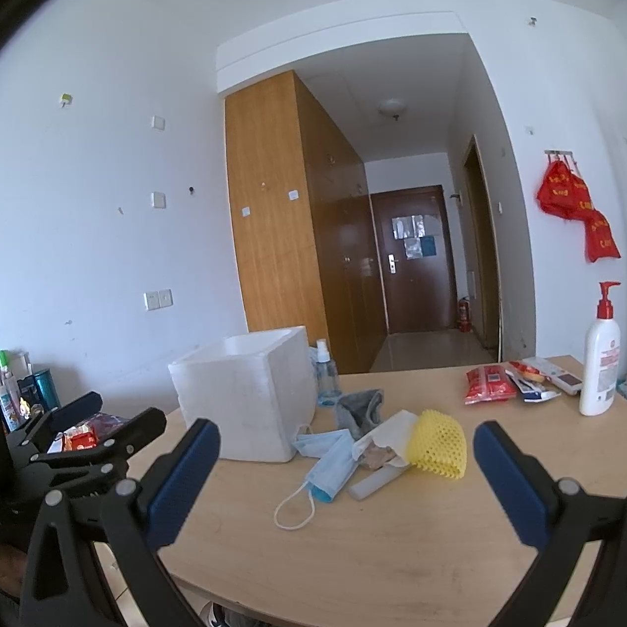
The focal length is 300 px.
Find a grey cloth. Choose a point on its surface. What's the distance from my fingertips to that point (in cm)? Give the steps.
Where the fingertips would meet: at (348, 417), depth ≈ 12.9 cm
Grey cloth: at (360, 406), depth ≈ 44.1 cm
Ahead = object depth - fingertip depth = 44.1 - 12.9 = 31.2 cm
Right of the fingertips ≈ 2.0 cm
Down from the fingertips ≈ 7.0 cm
Total distance = √(ahead² + right² + down²) = √(31.2² + 2.0² + 7.0²) = 32.0 cm
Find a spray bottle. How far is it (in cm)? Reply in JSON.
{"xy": [326, 371], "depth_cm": 56.1}
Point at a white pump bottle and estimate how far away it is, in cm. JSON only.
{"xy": [600, 358], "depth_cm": 31.5}
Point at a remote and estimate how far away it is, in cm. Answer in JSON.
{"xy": [554, 376], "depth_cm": 45.7}
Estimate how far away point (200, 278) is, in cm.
159.8
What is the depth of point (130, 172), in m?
1.047
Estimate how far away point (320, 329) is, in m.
1.932
